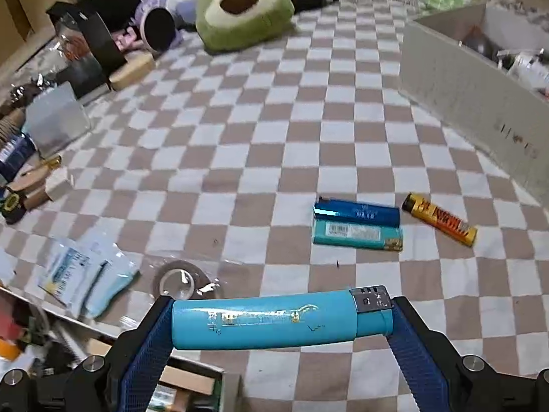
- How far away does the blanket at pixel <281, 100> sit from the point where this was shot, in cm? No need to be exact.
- 39 cm.
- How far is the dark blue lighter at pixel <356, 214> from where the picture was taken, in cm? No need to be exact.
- 28 cm.
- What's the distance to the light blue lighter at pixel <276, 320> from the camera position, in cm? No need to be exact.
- 10 cm.
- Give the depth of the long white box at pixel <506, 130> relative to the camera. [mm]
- 270 mm.
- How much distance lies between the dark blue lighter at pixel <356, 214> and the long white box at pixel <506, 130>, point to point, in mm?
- 206 mm.
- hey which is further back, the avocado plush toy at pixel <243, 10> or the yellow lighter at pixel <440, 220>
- The avocado plush toy.
